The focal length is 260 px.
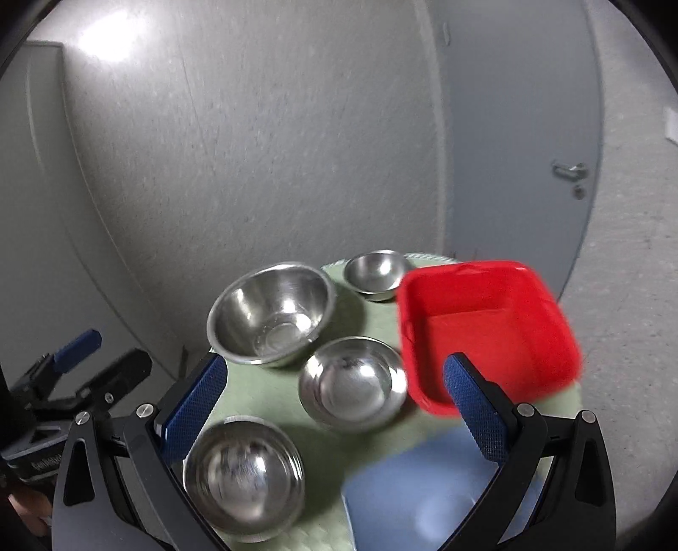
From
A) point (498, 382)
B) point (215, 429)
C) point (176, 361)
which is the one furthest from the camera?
point (176, 361)

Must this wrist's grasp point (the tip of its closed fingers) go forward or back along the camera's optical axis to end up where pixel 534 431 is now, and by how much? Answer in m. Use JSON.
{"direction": "back", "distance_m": 0.077}

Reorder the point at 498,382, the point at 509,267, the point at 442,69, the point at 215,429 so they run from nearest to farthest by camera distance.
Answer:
the point at 215,429, the point at 498,382, the point at 509,267, the point at 442,69

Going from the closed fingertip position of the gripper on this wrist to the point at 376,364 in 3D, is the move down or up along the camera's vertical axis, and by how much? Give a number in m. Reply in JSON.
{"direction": "down", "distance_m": 0.066}

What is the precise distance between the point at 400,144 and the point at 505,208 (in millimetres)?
620

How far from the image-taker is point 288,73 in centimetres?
87.2

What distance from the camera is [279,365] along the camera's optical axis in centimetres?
35.4

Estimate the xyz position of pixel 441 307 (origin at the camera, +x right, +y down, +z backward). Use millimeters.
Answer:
(168, 42, -392)

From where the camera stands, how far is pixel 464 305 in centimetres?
38.7

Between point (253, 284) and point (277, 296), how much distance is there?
4.9cm

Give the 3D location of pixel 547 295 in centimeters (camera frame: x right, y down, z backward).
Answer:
(29.3, 2.1, -27.6)

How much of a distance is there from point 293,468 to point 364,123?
1307 millimetres

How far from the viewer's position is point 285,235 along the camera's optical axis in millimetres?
1355

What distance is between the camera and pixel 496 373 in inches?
11.74

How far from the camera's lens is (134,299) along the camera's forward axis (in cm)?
117.8

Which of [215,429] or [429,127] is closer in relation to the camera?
[215,429]

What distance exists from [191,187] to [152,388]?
1106 mm

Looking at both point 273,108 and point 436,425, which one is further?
point 273,108

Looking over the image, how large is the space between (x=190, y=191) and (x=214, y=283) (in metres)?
0.555

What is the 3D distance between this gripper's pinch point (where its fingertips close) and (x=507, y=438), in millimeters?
90

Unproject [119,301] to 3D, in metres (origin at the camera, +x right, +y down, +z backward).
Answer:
(-1.157, 0.113, -1.044)

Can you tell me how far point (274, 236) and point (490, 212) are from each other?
111.7cm

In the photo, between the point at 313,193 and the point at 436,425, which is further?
the point at 313,193

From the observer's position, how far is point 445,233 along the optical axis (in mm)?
1574

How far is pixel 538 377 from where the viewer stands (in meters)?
0.265

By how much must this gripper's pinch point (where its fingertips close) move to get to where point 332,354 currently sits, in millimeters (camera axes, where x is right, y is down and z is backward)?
(-5, 57, -195)

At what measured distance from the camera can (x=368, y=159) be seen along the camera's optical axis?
1.214 metres
